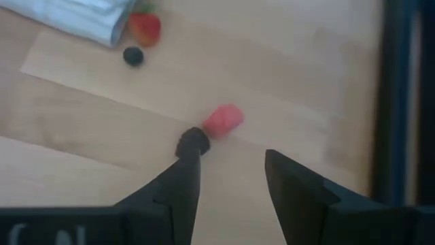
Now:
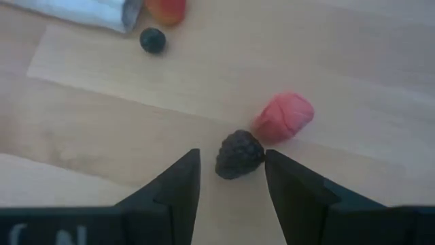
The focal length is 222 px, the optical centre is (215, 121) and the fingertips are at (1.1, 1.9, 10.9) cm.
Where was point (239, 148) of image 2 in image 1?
[193, 140]
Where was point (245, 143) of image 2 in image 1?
[198, 137]
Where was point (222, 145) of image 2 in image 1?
[181, 136]
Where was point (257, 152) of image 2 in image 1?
[206, 143]
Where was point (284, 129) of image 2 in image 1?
[224, 129]
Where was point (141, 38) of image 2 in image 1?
[124, 53]
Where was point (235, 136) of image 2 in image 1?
[191, 131]
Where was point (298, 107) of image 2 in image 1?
[232, 113]
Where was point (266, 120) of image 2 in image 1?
[212, 122]
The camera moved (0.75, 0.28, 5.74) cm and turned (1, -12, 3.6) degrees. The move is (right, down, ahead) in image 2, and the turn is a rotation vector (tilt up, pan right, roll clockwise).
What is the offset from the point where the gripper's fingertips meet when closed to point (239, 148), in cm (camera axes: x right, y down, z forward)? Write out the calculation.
Same point in image 1: (193, 140)
Lens distortion: small
Without the rotation = (193, 140) rotated by (-1, 12, -3.6) degrees = (241, 144)
Parallax in y = 144 - 148 = -4 px, too small to triangulate
Depth ≈ 11.3 cm
Right of the camera = (x - centre x) × depth / focal length = (239 - 215) × 11.3 / 222 = 1.2 cm
Down from the camera = (y - centre y) × depth / focal length = (148 - 121) × 11.3 / 222 = 1.4 cm
Offset = (right, down, depth) - fingertips = (1.2, 1.4, 11.3) - (1.1, 1.9, 10.9) = (0.1, -0.5, 0.4) cm
Would the fingertips close on that exact spot? maybe
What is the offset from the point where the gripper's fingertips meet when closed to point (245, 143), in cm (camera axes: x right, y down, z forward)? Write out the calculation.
Same point in image 1: (198, 137)
Lens distortion: small
Without the rotation = (198, 137) rotated by (-1, 12, -3.6) degrees = (246, 141)
Parallax in y = 141 - 143 = -2 px, too small to triangulate
Depth ≈ 11.4 cm
Right of the camera = (x - centre x) × depth / focal length = (245 - 215) × 11.4 / 222 = 1.5 cm
Down from the camera = (y - centre y) × depth / focal length = (143 - 121) × 11.4 / 222 = 1.1 cm
Offset = (right, down, depth) - fingertips = (1.5, 1.1, 11.4) - (1.1, 1.9, 10.9) = (0.4, -0.8, 0.5) cm
Would the fingertips close on that exact spot? maybe
